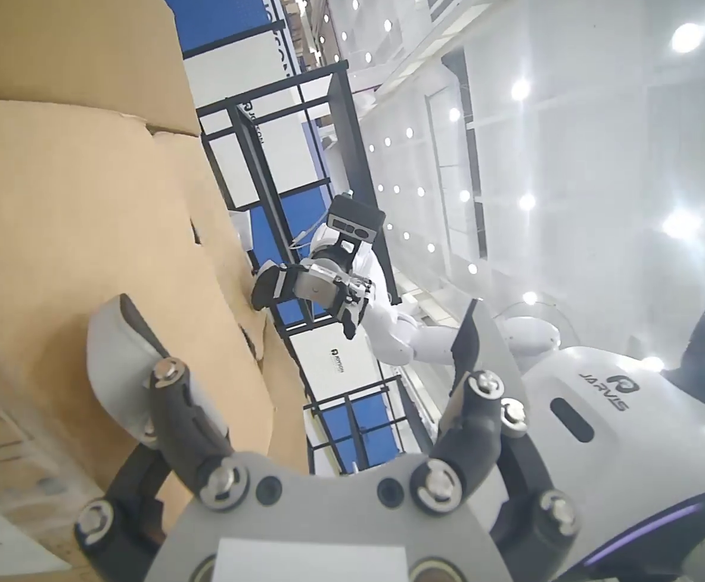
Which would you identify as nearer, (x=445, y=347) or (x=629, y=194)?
(x=445, y=347)

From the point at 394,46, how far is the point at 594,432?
7.22 meters

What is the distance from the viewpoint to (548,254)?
15.087 ft

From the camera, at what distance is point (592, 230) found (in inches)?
156.20

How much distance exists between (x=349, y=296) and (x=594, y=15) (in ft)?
16.91

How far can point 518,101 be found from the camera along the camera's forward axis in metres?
4.29

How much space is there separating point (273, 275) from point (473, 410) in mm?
284

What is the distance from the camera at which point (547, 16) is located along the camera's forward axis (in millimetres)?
3547

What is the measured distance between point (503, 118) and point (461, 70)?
1.29m

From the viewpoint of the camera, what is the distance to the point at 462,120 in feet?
17.22

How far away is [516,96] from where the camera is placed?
14.104 feet

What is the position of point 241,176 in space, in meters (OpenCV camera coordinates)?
(-1.085, -1.127, 2.701)

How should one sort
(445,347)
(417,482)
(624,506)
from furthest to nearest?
(445,347)
(624,506)
(417,482)

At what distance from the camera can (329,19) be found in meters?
5.99

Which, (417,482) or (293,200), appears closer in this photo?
(417,482)

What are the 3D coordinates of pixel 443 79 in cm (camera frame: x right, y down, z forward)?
(169.9, -394.2, 527.6)

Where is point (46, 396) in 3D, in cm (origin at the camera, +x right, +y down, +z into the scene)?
(-9.2, 3.2, 7.4)

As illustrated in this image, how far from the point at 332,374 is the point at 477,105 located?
16.533ft

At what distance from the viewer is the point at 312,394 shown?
3628 millimetres

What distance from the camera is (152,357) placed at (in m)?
0.08

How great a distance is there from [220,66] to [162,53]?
2941 millimetres

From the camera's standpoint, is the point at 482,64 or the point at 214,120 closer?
the point at 214,120

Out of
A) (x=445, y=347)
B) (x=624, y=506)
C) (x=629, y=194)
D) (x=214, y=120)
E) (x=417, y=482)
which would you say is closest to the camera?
(x=417, y=482)
